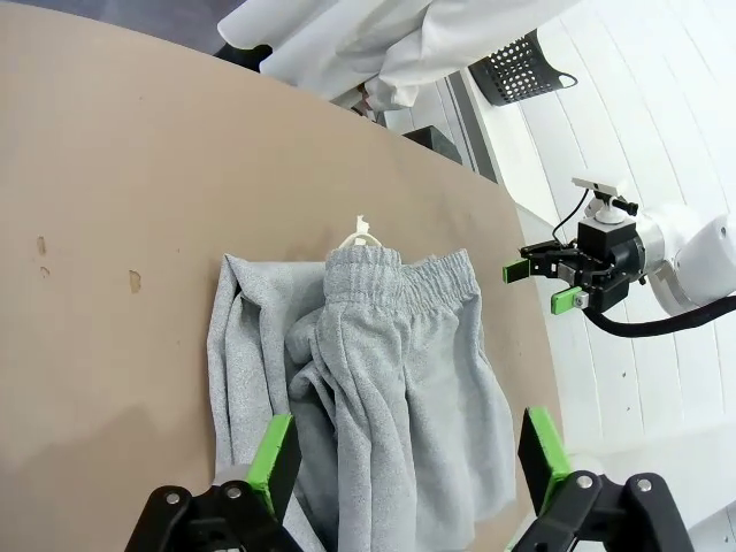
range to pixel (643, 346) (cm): 147.5
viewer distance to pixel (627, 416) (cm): 150.5
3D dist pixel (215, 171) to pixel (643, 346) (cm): 179.5
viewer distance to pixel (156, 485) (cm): 18.0
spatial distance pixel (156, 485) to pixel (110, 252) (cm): 12.7
